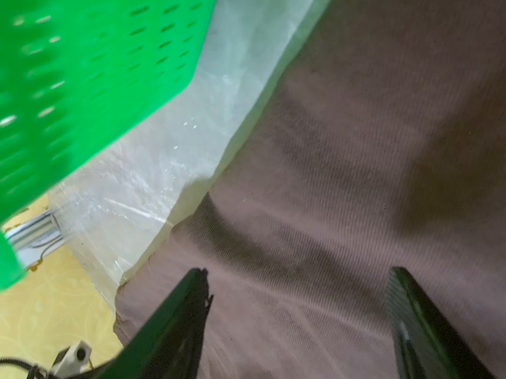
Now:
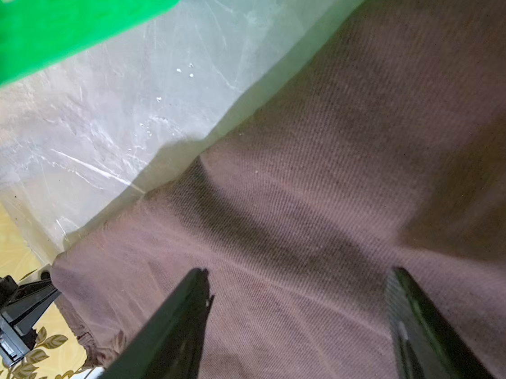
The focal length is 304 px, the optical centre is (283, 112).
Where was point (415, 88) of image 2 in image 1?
[338, 121]
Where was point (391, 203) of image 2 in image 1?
[345, 212]
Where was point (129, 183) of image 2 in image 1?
[164, 220]
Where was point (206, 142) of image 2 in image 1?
[213, 179]
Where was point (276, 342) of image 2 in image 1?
[296, 353]
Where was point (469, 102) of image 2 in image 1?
[375, 127]
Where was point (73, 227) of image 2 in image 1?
[128, 265]
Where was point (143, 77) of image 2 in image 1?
[163, 131]
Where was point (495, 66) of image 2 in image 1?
[383, 99]
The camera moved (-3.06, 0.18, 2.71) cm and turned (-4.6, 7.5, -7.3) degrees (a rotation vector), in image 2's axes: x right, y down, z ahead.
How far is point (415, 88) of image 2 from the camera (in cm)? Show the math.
Same point in image 1: (338, 121)
Lens distortion: small
Without the rotation = (338, 121) rotated by (4.6, -7.5, 7.3) degrees = (298, 101)
Shift in x = 298 − 415 = -117 px
Pixels from centre = 298 − 283 = 15 px
Depth = (focal length × move right − pixels from centre × move ahead) / shift = (304 × (-3.06) − 15 × 2.71) / (-117) = (-930.24 − 40.65) / (-117) = -970.89 / (-117) = 8.3 cm
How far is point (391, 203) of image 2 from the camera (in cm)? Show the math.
Same point in image 1: (345, 212)
Lens distortion: small, but non-square pixels can throw off triangulation
Depth ≈ 9.8 cm
